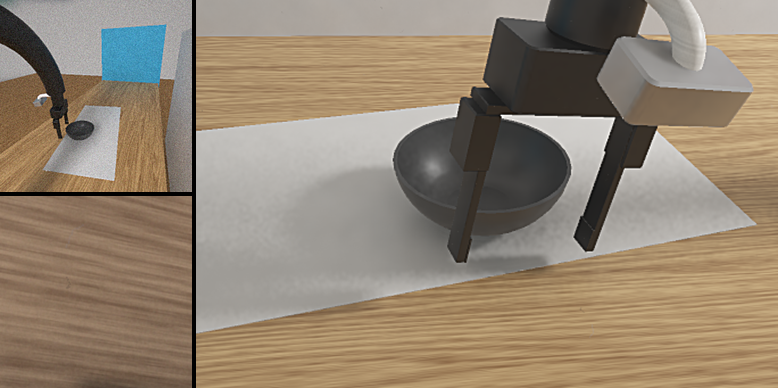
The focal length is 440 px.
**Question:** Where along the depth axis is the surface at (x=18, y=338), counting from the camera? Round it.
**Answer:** 0.18 m

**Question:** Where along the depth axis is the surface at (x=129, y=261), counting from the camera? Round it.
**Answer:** 0.17 m

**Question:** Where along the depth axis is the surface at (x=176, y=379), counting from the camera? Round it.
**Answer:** 0.18 m

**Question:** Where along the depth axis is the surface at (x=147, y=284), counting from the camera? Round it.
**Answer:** 0.17 m

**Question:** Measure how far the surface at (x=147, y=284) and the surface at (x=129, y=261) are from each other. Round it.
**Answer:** 0.01 m

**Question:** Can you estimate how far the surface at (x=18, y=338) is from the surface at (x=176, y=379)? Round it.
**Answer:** 0.07 m

